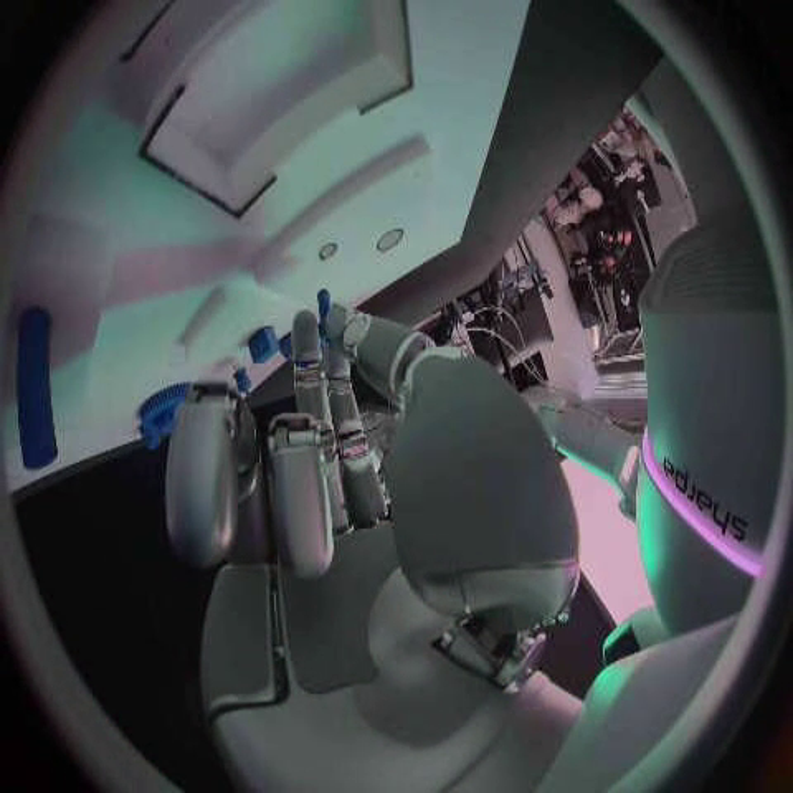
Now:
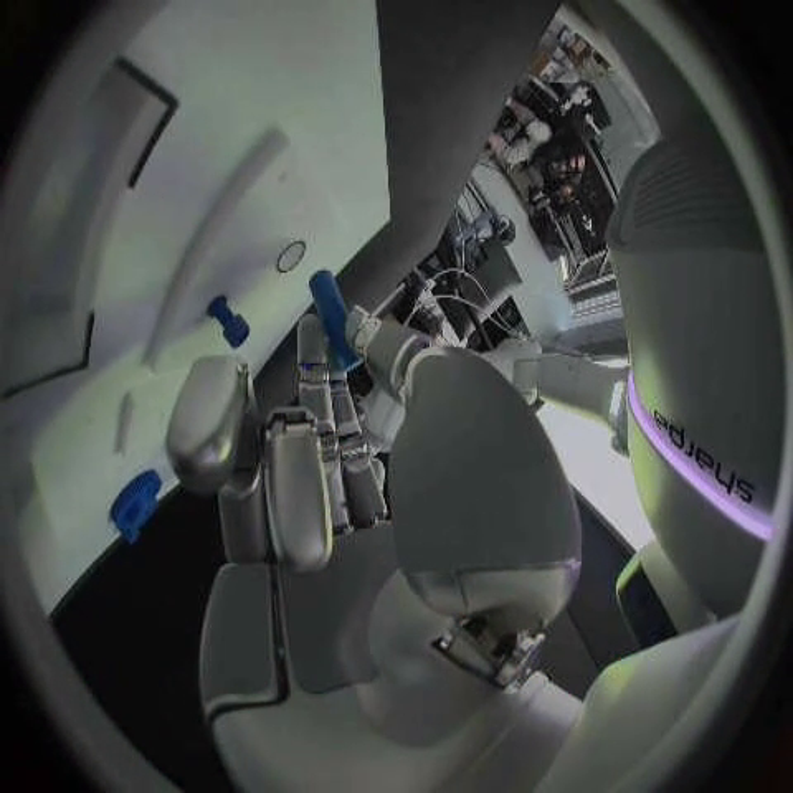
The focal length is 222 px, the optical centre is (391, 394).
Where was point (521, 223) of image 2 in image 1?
[560, 284]
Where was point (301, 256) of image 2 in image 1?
[397, 242]
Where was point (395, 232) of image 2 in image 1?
[453, 256]
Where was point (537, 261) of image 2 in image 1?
[571, 324]
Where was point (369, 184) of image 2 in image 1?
[457, 206]
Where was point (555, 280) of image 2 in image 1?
[586, 347]
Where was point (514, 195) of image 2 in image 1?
[558, 255]
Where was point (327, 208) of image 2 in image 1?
[426, 213]
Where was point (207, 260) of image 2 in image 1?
[345, 206]
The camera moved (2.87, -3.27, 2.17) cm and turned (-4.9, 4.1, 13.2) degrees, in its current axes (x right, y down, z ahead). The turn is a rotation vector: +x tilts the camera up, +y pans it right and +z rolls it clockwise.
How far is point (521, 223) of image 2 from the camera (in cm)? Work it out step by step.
Same point in image 1: (560, 284)
Lens distortion: too large to triangulate
Depth ≈ 224.0 cm
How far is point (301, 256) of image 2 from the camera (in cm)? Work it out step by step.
Same point in image 1: (397, 242)
Lens distortion: too large to triangulate
Depth ≈ 13.4 cm
